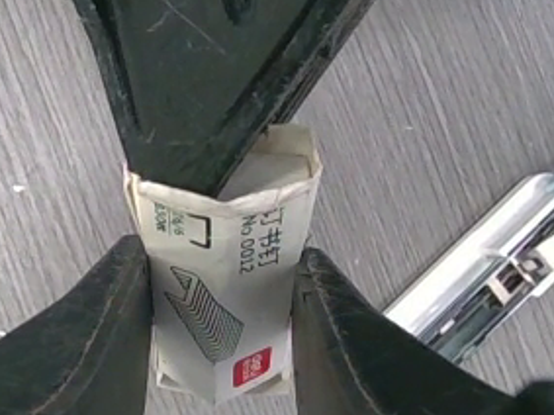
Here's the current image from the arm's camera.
**Question:** How far from the camera would you say pixel (470,253) is?
1) 771 mm
2) 1271 mm
3) 468 mm
4) 284 mm
**Answer:** 4) 284 mm

**Question:** Of pixel (49,96) and pixel (292,204), which sits deeper in the scene?
1) pixel (292,204)
2) pixel (49,96)
**Answer:** 2) pixel (49,96)

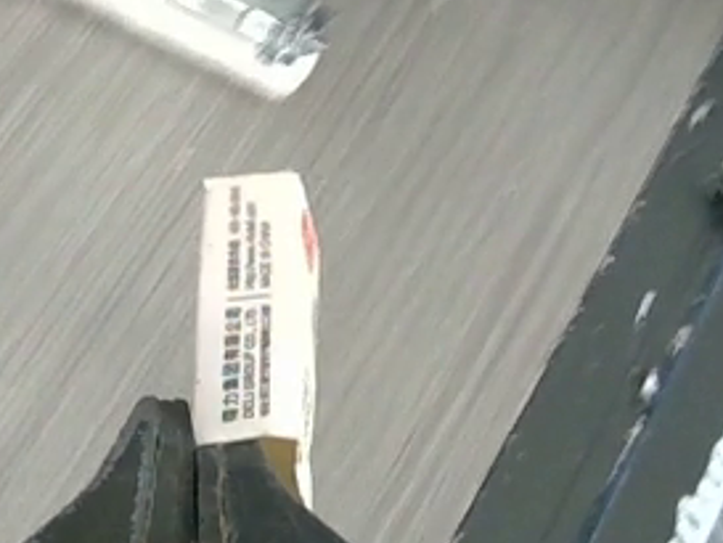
**Question:** How far from the camera would you say pixel (186,99) is?
1) 203 mm
2) 337 mm
**Answer:** 2) 337 mm

**Question:** Of pixel (509,112) and pixel (705,218), which sits deeper in the scene?
1) pixel (705,218)
2) pixel (509,112)
**Answer:** 1) pixel (705,218)

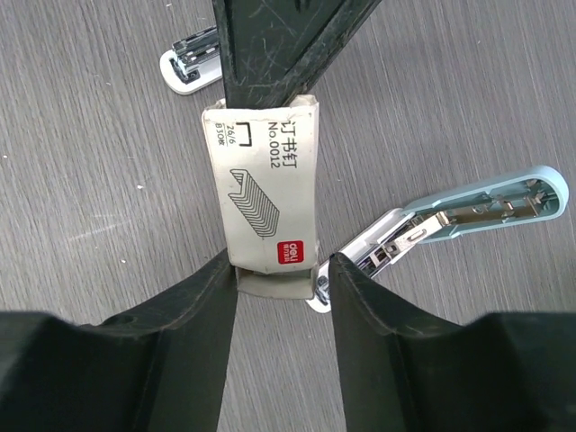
**Question:** How far from the camera would you say pixel (148,240) is?
1) 49 mm
2) 138 mm
3) 232 mm
4) 82 mm
**Answer:** 3) 232 mm

**Question:** Of pixel (359,301) and pixel (454,195), which sits deeper in the scene?
1) pixel (454,195)
2) pixel (359,301)
**Answer:** 1) pixel (454,195)

